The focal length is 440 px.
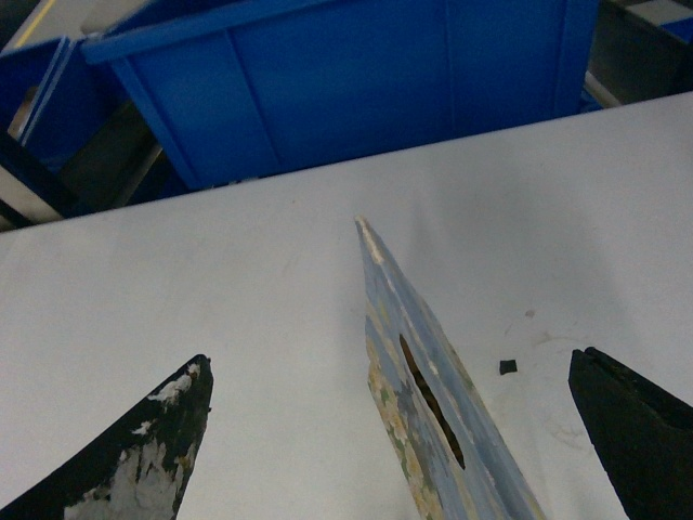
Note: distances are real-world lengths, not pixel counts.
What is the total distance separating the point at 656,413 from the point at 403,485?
0.188 metres

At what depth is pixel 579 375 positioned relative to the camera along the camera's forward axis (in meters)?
0.099

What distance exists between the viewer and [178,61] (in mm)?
398

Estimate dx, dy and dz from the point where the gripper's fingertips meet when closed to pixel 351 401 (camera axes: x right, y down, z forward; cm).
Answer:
(-1.3, 6.0, 17.6)

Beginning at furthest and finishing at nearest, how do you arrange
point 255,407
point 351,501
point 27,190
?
point 27,190
point 255,407
point 351,501

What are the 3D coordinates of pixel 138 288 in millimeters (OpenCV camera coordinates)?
(-193, 16, 382)

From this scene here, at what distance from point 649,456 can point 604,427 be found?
0.53 inches

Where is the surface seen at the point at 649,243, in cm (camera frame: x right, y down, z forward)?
(20.0, -1.9, 29.9)

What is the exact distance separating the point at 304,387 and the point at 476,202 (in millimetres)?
198

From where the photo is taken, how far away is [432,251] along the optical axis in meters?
0.334

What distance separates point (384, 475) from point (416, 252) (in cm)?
16.0

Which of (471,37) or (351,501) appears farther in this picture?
(471,37)

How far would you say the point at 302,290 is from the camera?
33.9 centimetres

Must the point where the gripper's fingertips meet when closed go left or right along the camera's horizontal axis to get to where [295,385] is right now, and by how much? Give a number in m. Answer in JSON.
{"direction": "left", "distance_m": 0.050}

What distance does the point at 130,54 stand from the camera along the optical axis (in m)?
0.392

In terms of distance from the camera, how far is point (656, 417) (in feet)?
0.248

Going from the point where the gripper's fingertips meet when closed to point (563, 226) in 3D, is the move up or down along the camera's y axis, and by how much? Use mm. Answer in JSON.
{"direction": "up", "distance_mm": 55}

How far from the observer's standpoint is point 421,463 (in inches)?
7.84

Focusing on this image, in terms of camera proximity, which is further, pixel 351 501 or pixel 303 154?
pixel 303 154

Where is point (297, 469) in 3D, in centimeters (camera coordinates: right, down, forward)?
(-3.6, 11.8, 25.7)

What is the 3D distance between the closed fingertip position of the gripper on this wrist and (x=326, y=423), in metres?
0.187

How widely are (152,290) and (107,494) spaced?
0.344m

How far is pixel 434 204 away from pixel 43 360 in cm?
34.7

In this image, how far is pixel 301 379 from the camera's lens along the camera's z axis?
29.3 centimetres

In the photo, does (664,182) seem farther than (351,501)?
Yes

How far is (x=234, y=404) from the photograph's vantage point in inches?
11.48

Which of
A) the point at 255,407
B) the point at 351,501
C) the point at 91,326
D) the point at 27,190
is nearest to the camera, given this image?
the point at 351,501
